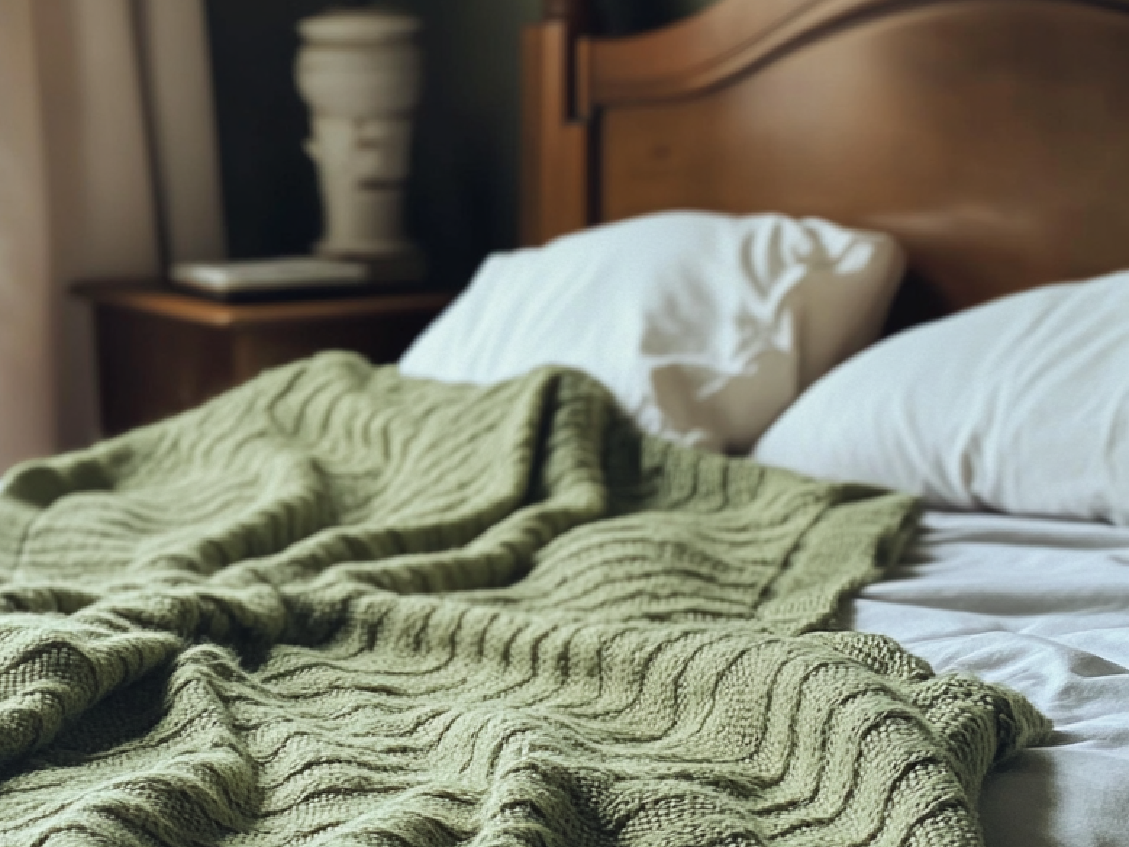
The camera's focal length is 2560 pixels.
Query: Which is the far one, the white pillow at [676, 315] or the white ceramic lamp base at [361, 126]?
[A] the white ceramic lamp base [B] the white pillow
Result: A
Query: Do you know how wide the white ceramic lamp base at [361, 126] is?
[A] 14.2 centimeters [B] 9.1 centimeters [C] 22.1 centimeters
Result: A
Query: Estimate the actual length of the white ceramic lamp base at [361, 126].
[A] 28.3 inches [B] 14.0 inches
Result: B
